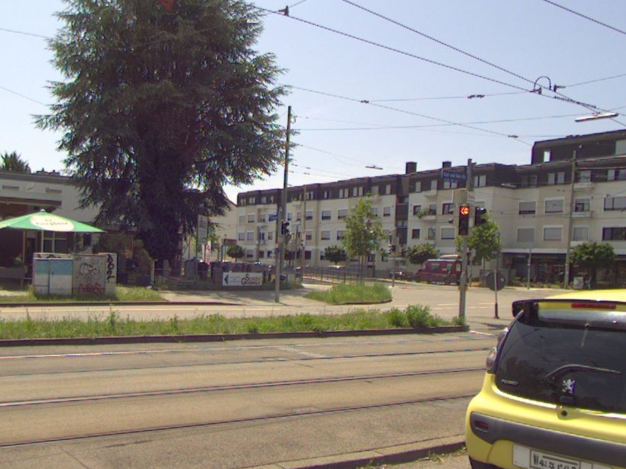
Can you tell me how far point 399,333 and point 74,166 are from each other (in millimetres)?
25982

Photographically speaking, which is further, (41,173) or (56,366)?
(41,173)

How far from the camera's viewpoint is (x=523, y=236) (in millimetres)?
77049

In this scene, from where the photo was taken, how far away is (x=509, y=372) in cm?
493

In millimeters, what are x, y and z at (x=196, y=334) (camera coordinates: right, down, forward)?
(-2152, 1766, 12055)

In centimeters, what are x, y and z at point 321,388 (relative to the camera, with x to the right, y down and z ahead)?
(8, 173, 784)

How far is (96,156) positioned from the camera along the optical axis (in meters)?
35.6

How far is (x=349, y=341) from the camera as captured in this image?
12.7 m

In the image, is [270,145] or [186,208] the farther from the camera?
[270,145]

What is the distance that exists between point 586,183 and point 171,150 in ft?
160

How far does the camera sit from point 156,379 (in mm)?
7738

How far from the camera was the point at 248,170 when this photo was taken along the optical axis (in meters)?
42.7

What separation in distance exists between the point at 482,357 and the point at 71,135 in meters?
37.4

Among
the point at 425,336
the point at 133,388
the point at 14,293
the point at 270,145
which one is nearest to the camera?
the point at 133,388

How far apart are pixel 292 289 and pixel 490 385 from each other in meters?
25.7

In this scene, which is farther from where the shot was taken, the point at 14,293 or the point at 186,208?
the point at 186,208

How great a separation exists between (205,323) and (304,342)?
76.5 inches

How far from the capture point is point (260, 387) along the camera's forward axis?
304 inches

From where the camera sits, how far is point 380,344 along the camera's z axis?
12.4 m

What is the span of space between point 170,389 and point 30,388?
155 centimetres

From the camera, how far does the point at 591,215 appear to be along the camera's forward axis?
71.5 metres

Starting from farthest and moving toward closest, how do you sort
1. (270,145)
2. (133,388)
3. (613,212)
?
1. (613,212)
2. (270,145)
3. (133,388)

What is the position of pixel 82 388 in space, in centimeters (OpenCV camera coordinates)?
(-255, 163, 707)
